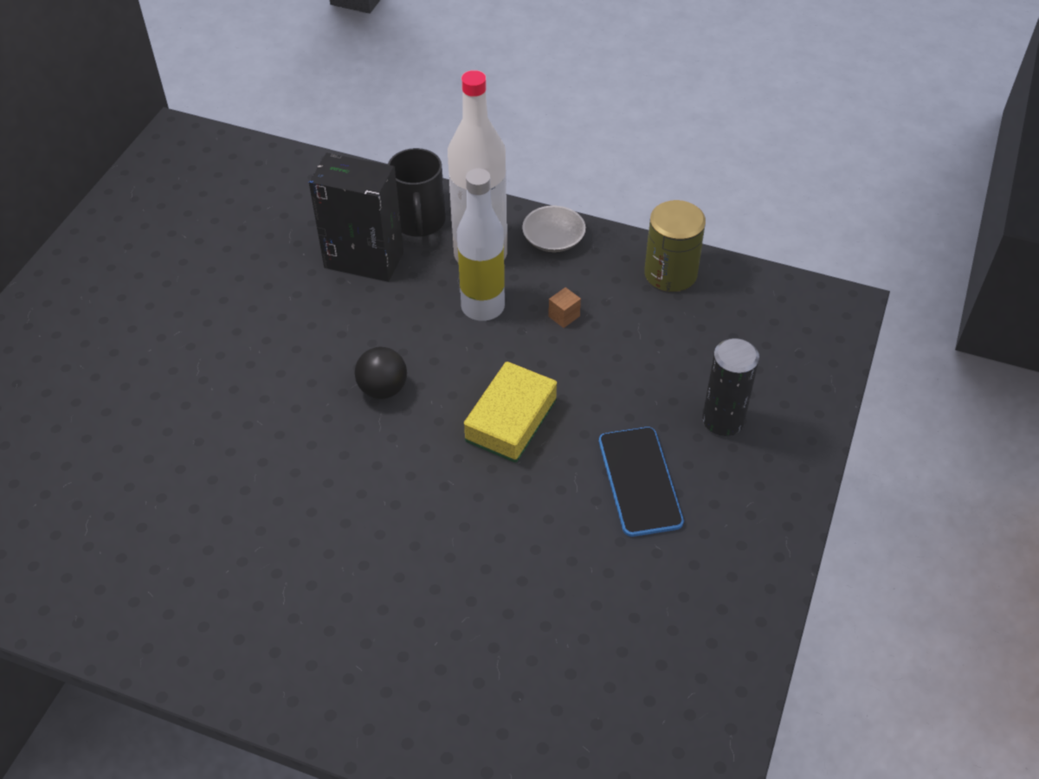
the mug at (422, 196) camera depth: 1.7m
estimated 3D distance, the block at (564, 307) to the phone at (640, 481): 0.3m
farther object (the bowl at (553, 228) | the phone at (640, 481)): the bowl
camera distance point (315, 11) minus the block at (564, 307): 1.8m
closer: point (697, 248) or point (1017, 744): point (697, 248)
